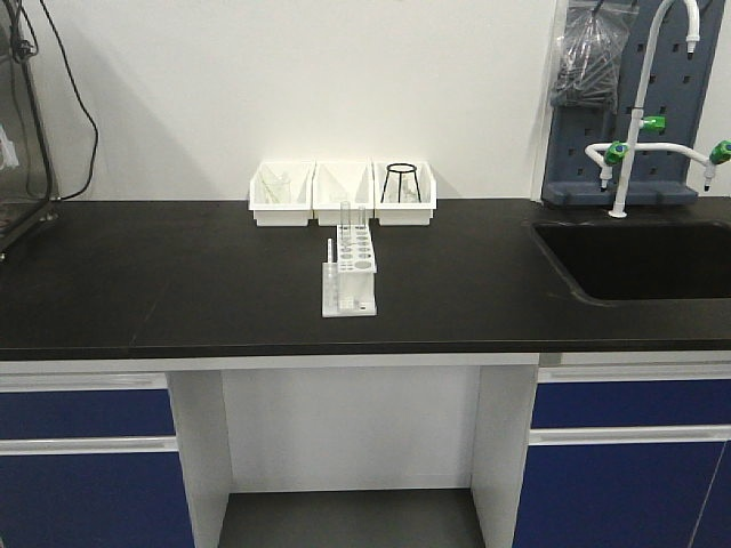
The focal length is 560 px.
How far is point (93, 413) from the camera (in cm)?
104.5
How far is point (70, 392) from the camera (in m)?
1.020
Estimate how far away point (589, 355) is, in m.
1.016
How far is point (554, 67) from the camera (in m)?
1.462
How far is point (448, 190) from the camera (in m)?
1.610
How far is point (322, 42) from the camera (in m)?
1.458
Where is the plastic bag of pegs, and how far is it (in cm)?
(592, 35), 143.8 cm
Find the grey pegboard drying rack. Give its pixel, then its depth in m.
(677, 81), 1.462 m
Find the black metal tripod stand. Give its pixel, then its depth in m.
(395, 168), 1.573 m
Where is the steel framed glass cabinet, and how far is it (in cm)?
(21, 136), 153.6 cm
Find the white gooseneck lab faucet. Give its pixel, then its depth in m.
(611, 152), 1.248 m
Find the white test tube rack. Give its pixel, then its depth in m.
(348, 283), 1.053 m
